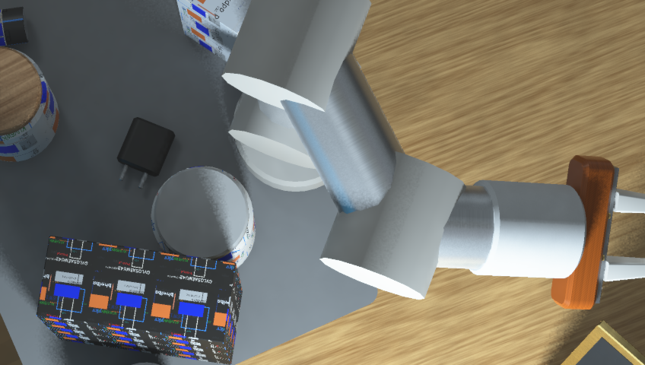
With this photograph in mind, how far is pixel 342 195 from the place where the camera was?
1901mm

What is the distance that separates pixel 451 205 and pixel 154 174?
0.43m

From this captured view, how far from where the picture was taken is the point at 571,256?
1.95 metres

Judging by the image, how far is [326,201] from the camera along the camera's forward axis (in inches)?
89.29

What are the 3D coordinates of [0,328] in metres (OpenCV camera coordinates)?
(-0.404, 0.183, 3.158)

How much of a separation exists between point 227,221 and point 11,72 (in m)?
0.23

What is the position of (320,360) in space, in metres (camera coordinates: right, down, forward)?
(-0.002, 0.159, 2.245)

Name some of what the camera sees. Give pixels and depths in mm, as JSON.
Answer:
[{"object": "box", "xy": [141, 299], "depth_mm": 2051}]

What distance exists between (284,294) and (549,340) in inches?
9.46

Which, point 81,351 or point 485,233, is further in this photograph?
point 81,351

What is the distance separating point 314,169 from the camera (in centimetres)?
223.7

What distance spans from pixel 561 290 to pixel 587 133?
0.32m

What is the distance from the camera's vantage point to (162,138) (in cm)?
225.9

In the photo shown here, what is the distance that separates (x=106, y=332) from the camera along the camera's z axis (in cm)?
210.9

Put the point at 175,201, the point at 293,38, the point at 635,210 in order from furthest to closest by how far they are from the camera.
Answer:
the point at 175,201 → the point at 635,210 → the point at 293,38

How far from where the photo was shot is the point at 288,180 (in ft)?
7.33

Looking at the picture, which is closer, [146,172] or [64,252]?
[64,252]

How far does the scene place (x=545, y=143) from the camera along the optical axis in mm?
2278
